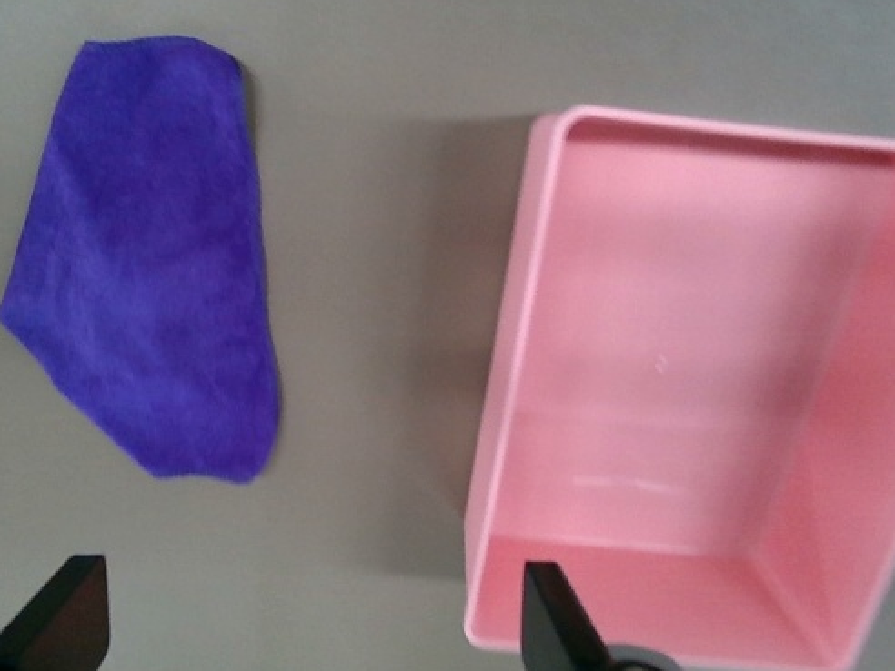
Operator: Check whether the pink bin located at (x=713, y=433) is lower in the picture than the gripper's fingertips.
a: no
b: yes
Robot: a
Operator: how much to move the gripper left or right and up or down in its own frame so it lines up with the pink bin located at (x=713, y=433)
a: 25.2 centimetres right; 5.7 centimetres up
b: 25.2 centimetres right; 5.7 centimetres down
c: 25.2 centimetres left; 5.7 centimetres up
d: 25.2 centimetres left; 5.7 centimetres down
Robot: b
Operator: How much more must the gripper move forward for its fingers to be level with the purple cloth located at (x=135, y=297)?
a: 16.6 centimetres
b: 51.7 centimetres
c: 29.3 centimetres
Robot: c
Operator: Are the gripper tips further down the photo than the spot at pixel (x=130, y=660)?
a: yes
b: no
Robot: b
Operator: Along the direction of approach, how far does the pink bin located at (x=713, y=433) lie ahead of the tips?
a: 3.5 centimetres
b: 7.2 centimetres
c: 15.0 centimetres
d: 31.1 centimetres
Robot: d
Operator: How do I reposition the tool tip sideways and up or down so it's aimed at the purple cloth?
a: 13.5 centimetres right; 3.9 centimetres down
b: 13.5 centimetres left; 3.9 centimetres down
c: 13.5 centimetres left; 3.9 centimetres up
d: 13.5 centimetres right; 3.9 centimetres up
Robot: c
